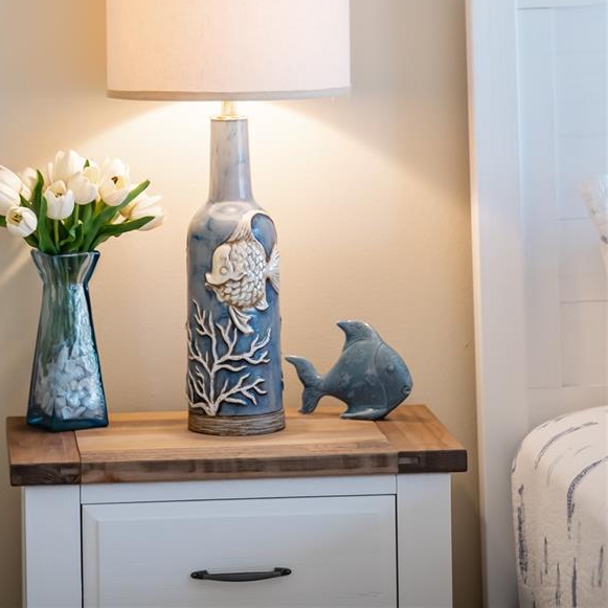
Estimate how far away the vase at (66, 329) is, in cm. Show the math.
Endpoints: (67, 255), (66, 431)
True size: about 28.6 cm
Apparent size = sqrt((67 - 66)^2 + (431 - 255)^2) = 176 px
Focal length: about 2960 px
Depth = focal length * true size / apparent size = 2960 * 28.6 / 176 = 481.0 cm
